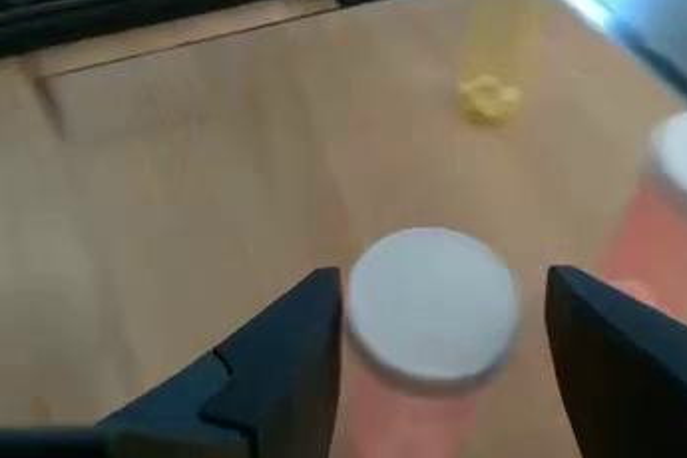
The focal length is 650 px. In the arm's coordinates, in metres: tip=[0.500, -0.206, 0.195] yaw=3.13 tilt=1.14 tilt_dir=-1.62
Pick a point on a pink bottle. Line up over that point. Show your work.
Pink bottle: at (431, 303)
Where the gripper would land: (455, 290)
Gap right in the picture ≈ -0.006 m
Gap up in the picture ≈ -0.010 m
Picture right, in the arm's axes = (cos(yaw), sin(yaw)) = (cos(3.13), sin(3.13)) = (-1.000, 0.012)
Picture up, in the arm's axes = (-sin(yaw), cos(yaw)) = (-0.012, -1.000)
Move = gap right * picture right + gap up * picture up = -0.006 * (-1.000, 0.012) + (-0.010) * (-0.012, -1.000) = (0.006, 0.010) m
New position = tip + move = (0.500, -0.206) + (0.006, 0.010) = (0.506, -0.196) m
Distance to move = sqrt(0.006^2 + 0.010^2) = 0.012 m
Lined up to begin with (within 0.02 m)? 0.012 < 0.02, so yes
